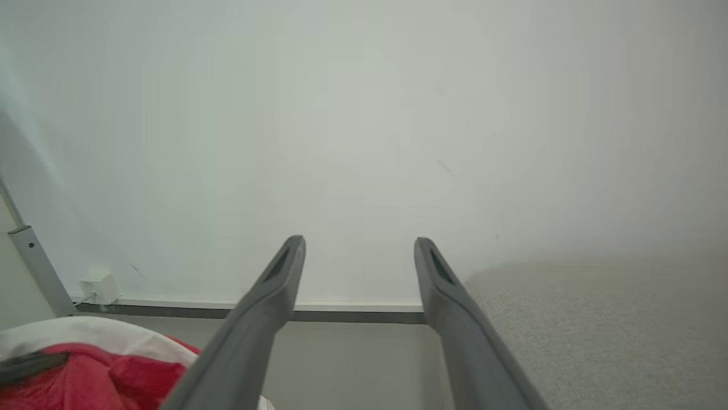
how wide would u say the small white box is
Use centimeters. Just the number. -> 9.8
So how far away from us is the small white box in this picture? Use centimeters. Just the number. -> 81.7
